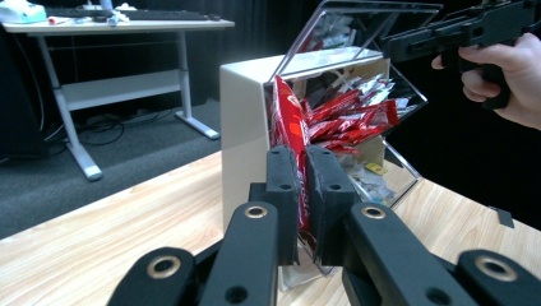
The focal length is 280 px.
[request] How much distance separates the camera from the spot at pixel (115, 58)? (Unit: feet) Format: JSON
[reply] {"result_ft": 5.8}
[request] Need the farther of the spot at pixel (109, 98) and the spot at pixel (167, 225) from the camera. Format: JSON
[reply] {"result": "spot at pixel (109, 98)"}
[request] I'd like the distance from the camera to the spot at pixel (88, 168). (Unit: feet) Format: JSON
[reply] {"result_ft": 4.8}
